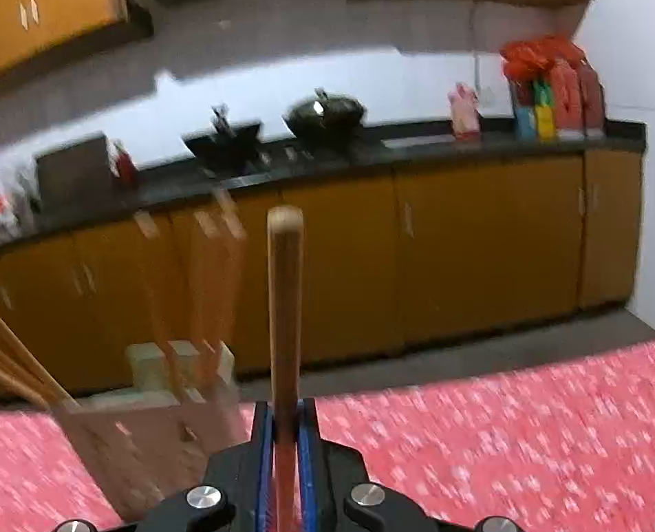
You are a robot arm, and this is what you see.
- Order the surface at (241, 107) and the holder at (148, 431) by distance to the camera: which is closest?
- the holder at (148, 431)
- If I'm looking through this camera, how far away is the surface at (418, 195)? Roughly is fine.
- 1.4 m
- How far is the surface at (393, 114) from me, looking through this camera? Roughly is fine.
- 1.9 m
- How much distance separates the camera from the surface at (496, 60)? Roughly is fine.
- 1.8 m
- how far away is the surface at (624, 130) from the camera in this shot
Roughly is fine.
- 1.5 m
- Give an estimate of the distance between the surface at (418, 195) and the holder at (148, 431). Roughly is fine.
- 1.3 m
